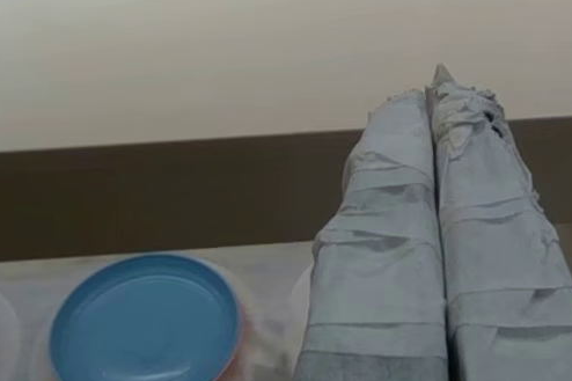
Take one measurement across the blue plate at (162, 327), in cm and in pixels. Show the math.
Physical size ≈ 19.0 cm
Edge pixels: (54, 366), (236, 301)
Size in pixels = sqrt((236 - 54)^2 + (366 - 301)^2) = 193 px
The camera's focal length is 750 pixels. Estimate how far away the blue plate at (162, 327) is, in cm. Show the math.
Depth = focal length * physical size / size in pixels = 750 * 19.0 / 193 = 73.8 cm
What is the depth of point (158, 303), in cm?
81.1
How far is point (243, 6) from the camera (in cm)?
50.6
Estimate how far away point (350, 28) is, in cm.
48.6
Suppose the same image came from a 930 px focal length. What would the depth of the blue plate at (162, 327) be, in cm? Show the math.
Depth = focal length * physical size / size in pixels = 930 * 19.0 / 193 = 91.6 cm
